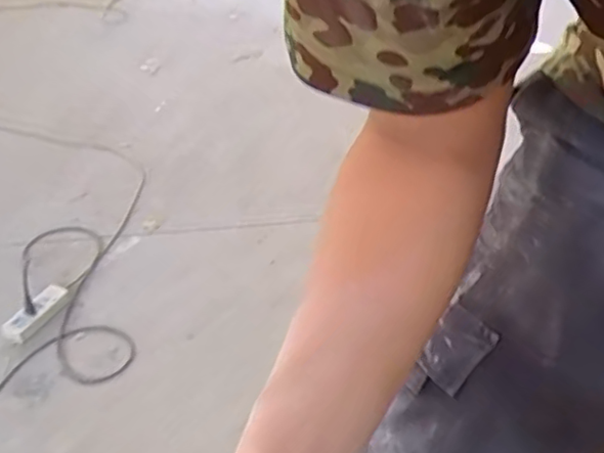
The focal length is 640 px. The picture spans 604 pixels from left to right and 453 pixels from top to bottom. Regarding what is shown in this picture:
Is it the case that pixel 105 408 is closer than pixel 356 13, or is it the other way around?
pixel 356 13

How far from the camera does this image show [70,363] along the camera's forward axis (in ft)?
4.216

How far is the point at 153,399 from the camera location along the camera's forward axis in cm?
122.1

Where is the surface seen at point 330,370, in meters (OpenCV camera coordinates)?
(0.015, 0.075, 0.334)

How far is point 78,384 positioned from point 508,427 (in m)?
0.942

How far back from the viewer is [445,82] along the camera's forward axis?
31.4cm

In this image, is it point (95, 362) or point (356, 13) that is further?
point (95, 362)

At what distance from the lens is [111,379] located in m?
1.261

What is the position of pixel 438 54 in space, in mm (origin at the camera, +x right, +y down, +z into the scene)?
(65, -81, 300)

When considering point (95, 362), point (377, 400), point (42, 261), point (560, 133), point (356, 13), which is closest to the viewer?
point (356, 13)

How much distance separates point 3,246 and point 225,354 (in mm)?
643

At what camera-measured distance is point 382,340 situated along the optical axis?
0.348 meters

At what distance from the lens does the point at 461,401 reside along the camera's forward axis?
0.556 meters

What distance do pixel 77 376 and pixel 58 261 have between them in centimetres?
32.7

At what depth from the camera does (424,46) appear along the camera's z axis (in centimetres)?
29.6

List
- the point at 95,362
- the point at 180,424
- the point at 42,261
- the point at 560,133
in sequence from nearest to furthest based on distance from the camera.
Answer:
the point at 560,133 → the point at 180,424 → the point at 95,362 → the point at 42,261

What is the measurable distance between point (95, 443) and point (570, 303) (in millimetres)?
944

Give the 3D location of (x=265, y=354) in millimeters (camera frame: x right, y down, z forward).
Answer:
(-73, 257, 1285)

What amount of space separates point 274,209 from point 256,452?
1.434 metres

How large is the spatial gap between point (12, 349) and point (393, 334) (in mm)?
1164

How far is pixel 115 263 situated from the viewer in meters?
1.511

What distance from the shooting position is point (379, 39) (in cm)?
30.4

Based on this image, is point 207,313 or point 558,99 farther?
point 207,313
